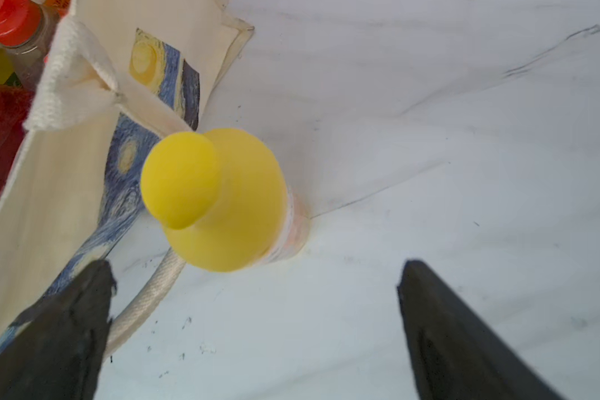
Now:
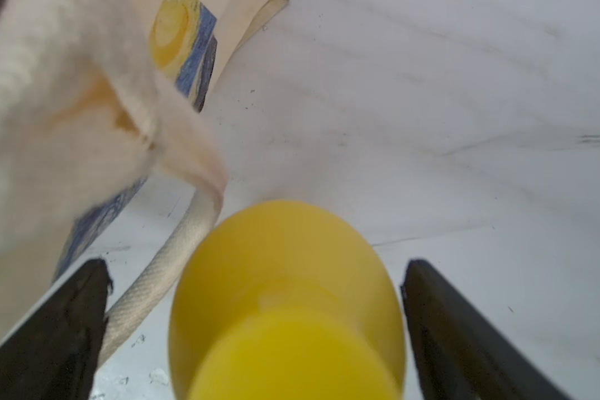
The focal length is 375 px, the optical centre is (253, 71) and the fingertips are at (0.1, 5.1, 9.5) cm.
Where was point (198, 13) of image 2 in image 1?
[162, 49]
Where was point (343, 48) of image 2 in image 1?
[304, 54]
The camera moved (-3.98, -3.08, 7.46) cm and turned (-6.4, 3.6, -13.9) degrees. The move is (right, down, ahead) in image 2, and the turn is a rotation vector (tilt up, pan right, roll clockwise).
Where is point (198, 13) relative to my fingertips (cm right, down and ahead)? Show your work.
In image 1: (162, 49)
Lens distortion: small
Corrected for the turn = (162, 49) rotated by (6.4, -3.6, 13.9) degrees = (149, -19)
Disparity in x = 149 - 198 = -49 px
Pixels from centre = 149 - 253 = -104 px
Depth = (focal length * move right - pixels from centre * move ahead) / disparity = (375 * (-3.98) - (-104) * 7.46) / (-49) = (-1492.5 - (-775.84)) / (-49) = -716.66 / (-49) = 14.6 cm
Right of the camera ≈ -2.2 cm
Down from the camera ≈ -2.1 cm
From the fingertips = (right, down, depth) - fingertips = (-2.2, -2.1, 14.6) - (0.1, 5.1, 9.5) = (-2.3, -7.2, 5.1) cm
Would the fingertips close on that exact spot? no
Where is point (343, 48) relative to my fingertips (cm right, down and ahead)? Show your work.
In image 1: (304, 54)
Lens distortion: small
Corrected for the turn = (304, 54) rotated by (6.4, -3.6, 13.9) degrees = (288, 22)
Disparity in x = 288 - 343 = -55 px
Pixels from centre = 288 - 253 = 35 px
Depth = (focal length * move right - pixels from centre * move ahead) / disparity = (375 * (-3.98) - 35 * 7.46) / (-55) = (-1492.5 - 261.1) / (-55) = -1753.6 / (-55) = 31.9 cm
Right of the camera ≈ 7.6 cm
Down from the camera ≈ -1.8 cm
From the fingertips = (right, down, depth) - fingertips = (7.6, -1.8, 31.9) - (0.1, 5.1, 9.5) = (7.5, -6.9, 22.4) cm
Would the fingertips close on that exact spot? no
